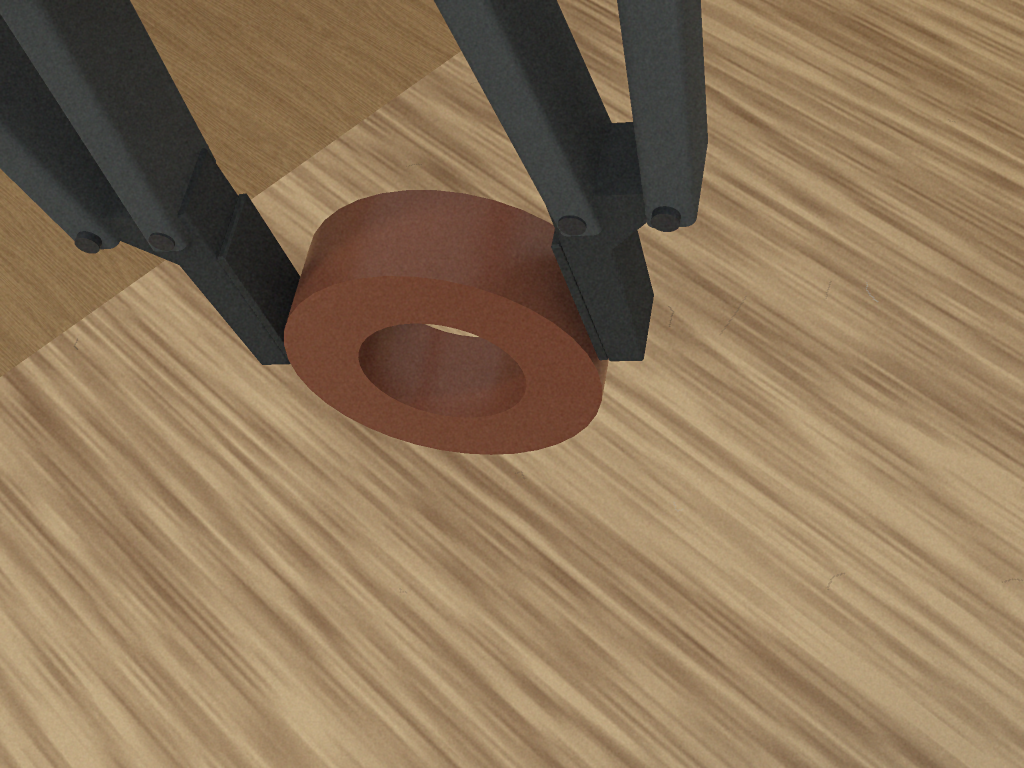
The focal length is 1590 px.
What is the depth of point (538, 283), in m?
0.28
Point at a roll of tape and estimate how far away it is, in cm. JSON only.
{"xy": [451, 284], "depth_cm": 27.1}
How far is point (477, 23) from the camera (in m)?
0.21
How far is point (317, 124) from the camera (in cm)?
209.9
